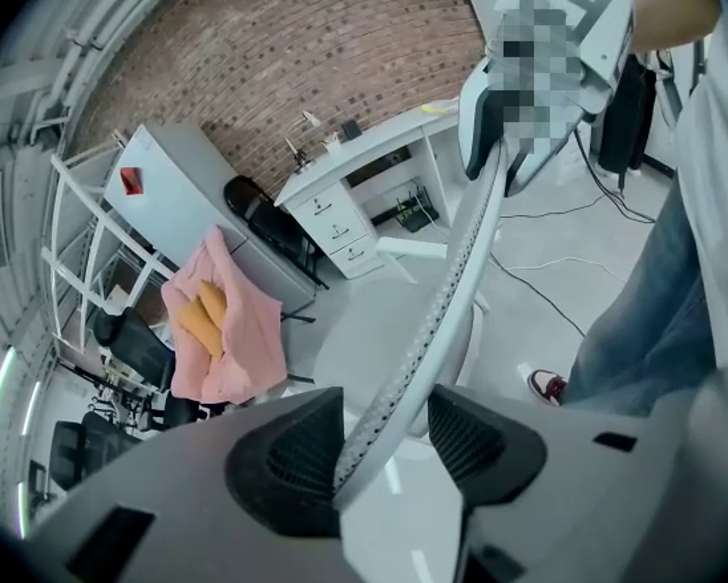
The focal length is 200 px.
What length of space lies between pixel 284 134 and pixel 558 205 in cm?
194.6

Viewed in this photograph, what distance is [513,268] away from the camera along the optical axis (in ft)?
2.970

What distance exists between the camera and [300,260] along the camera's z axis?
4.518 ft

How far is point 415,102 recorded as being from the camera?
1.075m

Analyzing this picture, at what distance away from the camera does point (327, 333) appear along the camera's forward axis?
1327 mm

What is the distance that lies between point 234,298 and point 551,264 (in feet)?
5.214

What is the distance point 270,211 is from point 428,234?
3.730ft

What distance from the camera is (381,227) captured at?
1.685 meters

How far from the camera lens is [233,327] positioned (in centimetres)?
76.4

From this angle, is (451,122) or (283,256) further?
(283,256)

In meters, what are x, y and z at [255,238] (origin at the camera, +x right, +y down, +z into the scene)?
(-0.659, -0.315, 1.129)

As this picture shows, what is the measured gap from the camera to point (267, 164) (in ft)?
4.133

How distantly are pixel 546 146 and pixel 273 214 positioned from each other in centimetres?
149.0

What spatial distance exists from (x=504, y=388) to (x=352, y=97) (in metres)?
1.862

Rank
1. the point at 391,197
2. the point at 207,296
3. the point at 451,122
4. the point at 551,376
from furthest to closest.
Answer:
the point at 391,197, the point at 207,296, the point at 451,122, the point at 551,376

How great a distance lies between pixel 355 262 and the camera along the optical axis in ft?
4.484

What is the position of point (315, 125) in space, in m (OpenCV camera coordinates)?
(-0.322, -1.024, 1.019)

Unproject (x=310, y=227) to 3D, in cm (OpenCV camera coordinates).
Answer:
(-31.9, -37.1, 113.5)

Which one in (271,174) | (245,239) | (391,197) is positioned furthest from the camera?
(391,197)

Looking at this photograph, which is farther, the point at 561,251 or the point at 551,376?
the point at 561,251

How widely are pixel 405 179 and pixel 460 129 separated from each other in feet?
4.811

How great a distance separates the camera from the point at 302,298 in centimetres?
147.0

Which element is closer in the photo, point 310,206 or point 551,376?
point 551,376
